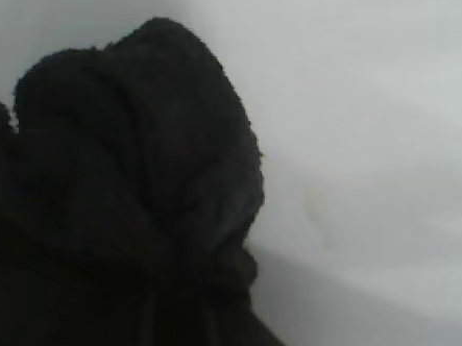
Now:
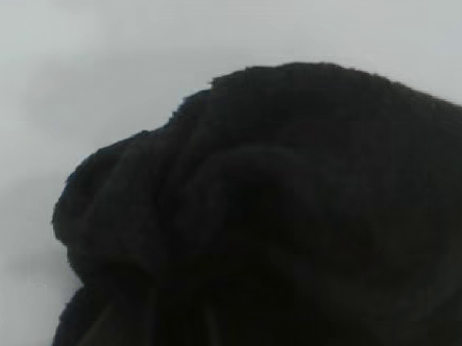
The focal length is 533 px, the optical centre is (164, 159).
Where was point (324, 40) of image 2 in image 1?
out of view
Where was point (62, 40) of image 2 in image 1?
out of view
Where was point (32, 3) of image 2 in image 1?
out of view
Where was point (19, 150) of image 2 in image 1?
out of view
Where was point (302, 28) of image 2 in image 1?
out of view
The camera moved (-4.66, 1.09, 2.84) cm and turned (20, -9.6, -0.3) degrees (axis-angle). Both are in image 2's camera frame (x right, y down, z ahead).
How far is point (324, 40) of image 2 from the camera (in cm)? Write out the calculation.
Match in image 1: out of view, so can't triangulate
Depth ~ 15.8 cm
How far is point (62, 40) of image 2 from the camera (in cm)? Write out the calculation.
Match in image 1: out of view, so can't triangulate
Depth ~ 20.3 cm
